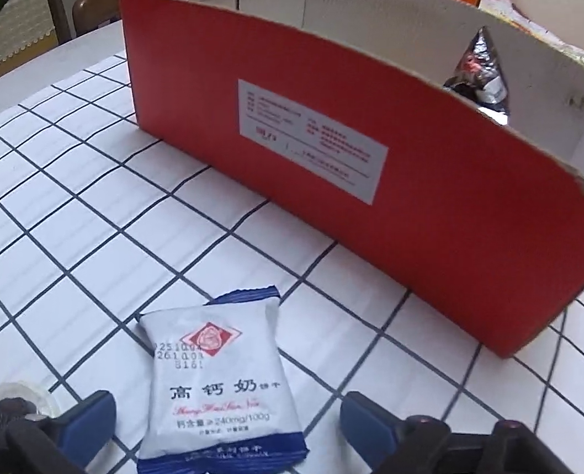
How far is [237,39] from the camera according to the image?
0.573ft

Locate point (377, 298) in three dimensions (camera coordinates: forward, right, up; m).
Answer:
(0.205, 0.044, -0.030)

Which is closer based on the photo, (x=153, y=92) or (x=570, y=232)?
(x=570, y=232)

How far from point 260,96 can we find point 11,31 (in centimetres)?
185.4

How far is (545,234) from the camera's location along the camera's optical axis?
5.41 inches

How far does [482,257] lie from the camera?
0.545 ft

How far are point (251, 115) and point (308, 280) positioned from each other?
89mm

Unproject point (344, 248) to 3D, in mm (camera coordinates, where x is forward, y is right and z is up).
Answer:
(225, 29, -6)

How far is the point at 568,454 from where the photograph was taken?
0.512ft

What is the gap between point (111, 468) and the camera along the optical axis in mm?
132

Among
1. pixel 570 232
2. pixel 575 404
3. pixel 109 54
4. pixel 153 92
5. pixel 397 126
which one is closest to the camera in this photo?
pixel 570 232

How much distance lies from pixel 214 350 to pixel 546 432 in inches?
6.81

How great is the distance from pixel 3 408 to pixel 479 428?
217mm

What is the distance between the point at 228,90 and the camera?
20.2 centimetres

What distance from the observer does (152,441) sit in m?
0.131

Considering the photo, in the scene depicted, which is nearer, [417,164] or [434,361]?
[417,164]

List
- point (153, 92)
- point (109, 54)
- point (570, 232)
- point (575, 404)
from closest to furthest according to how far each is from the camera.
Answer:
point (570, 232)
point (575, 404)
point (153, 92)
point (109, 54)

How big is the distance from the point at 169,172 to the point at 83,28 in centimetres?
50.0

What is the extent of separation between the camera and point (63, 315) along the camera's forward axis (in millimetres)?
176

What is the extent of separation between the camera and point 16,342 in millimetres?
162

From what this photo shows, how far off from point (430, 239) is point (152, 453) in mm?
148

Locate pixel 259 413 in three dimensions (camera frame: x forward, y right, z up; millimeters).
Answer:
(143, -11, -65)

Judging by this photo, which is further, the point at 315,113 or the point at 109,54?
the point at 109,54
